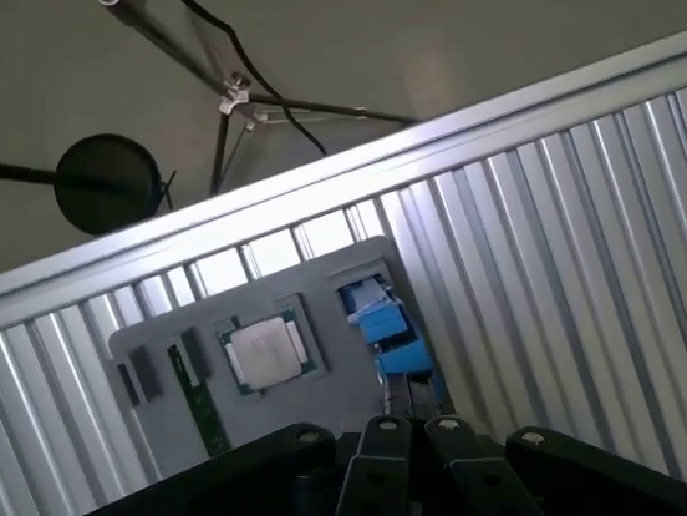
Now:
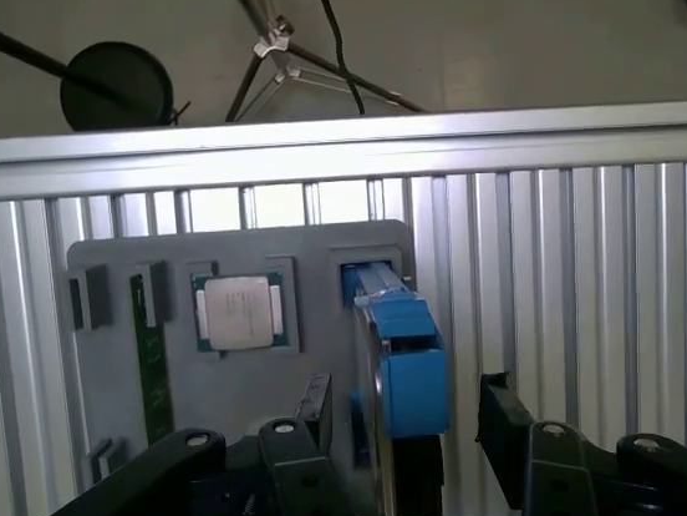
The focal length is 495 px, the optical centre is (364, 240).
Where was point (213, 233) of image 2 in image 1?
[226, 292]
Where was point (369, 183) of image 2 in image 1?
[345, 211]
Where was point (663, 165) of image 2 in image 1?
[595, 121]
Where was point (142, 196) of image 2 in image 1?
[157, 278]
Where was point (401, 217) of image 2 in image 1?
[381, 232]
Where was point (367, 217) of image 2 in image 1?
[352, 240]
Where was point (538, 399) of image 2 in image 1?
[546, 355]
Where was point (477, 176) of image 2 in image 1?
[436, 178]
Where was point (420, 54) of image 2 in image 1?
[373, 64]
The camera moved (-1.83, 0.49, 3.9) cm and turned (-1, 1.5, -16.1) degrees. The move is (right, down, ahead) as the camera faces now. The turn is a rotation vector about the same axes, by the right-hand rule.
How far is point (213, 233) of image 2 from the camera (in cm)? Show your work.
Same point in image 1: (226, 292)
Lens distortion: small
With the camera's turn undone = (226, 292) rotated by (1, -1.5, 16.1) degrees = (204, 241)
Disparity in x = 204 - 213 = -9 px, too small to triangulate
Depth by eye ≈ 29.5 cm
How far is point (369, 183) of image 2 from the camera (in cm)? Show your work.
Same point in image 1: (345, 211)
Lens distortion: small
With the camera's turn undone = (345, 211) rotated by (1, -1.5, 16.1) degrees = (342, 196)
Disparity in x = 342 - 369 = -27 px
Pixels from centre = 342 - 364 = -22 px
Depth = (focal length * move right - pixels from centre * move ahead) / disparity = (495 * (-1.83) - (-22) * 3.9) / (-27) = (-905.85 - (-85.8)) / (-27) = -820.05 / (-27) = 30.4 cm
